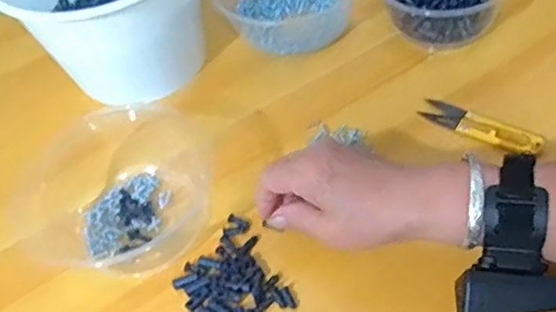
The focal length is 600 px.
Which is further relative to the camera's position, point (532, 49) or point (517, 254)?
point (532, 49)

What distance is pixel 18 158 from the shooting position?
0.517 m

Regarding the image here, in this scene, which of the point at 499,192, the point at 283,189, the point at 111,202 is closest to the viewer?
the point at 499,192

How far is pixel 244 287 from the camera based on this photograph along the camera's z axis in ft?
1.346

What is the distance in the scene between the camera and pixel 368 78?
1.740ft

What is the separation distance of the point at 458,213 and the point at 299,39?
0.269 m

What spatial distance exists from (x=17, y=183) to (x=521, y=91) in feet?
1.327

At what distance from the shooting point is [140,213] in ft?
1.524

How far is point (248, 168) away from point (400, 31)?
7.32 inches

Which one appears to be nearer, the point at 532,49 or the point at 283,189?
the point at 283,189

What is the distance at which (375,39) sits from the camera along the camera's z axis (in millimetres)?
547

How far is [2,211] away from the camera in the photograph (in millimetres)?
486

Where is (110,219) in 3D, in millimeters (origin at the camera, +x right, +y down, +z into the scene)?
(-120, 47, 464)

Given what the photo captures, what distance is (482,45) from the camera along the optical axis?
1.654 feet

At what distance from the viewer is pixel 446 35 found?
1.667ft

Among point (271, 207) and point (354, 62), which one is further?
point (354, 62)

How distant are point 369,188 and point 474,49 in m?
0.216

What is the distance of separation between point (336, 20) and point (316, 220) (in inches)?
9.60

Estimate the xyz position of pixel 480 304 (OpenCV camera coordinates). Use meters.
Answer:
(0.120, 0.088, 0.340)

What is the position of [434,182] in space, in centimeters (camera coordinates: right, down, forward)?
(9.4, 1.6, 34.9)

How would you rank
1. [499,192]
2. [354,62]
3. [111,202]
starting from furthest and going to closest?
[354,62]
[111,202]
[499,192]

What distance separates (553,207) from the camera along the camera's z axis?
12.74 inches

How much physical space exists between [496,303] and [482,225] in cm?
4.9
